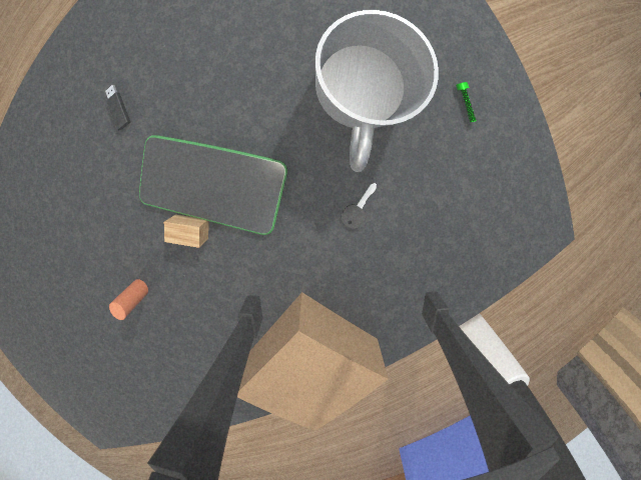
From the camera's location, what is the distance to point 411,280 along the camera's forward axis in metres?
0.301

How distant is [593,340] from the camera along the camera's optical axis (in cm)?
119.4

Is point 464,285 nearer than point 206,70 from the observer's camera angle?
No

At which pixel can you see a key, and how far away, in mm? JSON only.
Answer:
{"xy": [357, 210], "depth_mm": 269}

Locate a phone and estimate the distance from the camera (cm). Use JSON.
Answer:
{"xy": [212, 183], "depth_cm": 25.3}

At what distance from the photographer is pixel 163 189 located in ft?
0.829

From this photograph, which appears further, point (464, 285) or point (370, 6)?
point (464, 285)

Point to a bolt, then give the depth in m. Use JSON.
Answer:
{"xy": [467, 100], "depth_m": 0.226}

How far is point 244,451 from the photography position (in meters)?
1.435

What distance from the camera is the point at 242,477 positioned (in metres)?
1.617

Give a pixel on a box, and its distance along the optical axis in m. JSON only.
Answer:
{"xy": [311, 366], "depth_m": 0.253}

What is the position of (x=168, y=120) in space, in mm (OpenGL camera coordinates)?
(-152, 120, -237)

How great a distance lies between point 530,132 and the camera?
241mm

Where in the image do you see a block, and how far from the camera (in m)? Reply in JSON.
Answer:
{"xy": [185, 231], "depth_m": 0.249}

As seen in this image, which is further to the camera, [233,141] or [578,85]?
[578,85]

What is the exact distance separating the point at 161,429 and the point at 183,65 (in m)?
0.624

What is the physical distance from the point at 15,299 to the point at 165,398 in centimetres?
38.7

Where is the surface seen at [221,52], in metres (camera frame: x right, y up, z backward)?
(-0.094, 0.179, -0.216)

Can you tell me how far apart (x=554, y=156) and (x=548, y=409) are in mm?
2499

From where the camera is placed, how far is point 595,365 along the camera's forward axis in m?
1.061

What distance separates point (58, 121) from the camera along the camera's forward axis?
223 millimetres

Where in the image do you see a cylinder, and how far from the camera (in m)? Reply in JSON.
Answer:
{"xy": [128, 299], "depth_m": 0.261}

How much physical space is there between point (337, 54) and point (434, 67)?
10.0cm
